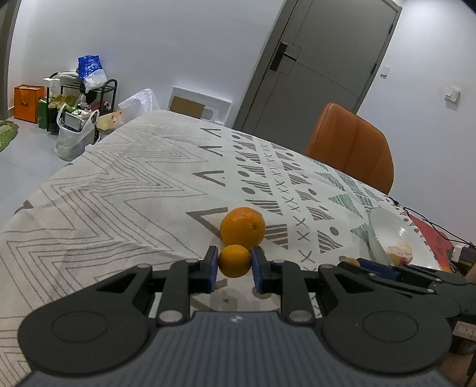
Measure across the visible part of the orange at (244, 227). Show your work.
Real size ≈ 4.0 cm
Opposite edges: (221, 223), (264, 231)
Apparent size = √((264 - 221)² + (231 - 223)²) = 44 px
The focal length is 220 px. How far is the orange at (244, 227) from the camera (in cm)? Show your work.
Distance from the camera = focal length · real size / apparent size = 220 · 4.0 / 44 = 20.0 cm
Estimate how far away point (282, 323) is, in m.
0.06
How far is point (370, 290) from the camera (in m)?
0.07
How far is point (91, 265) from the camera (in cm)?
13.9
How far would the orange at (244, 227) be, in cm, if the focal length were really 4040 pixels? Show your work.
Distance from the camera = focal length · real size / apparent size = 4040 · 4.0 / 44 = 367.3 cm
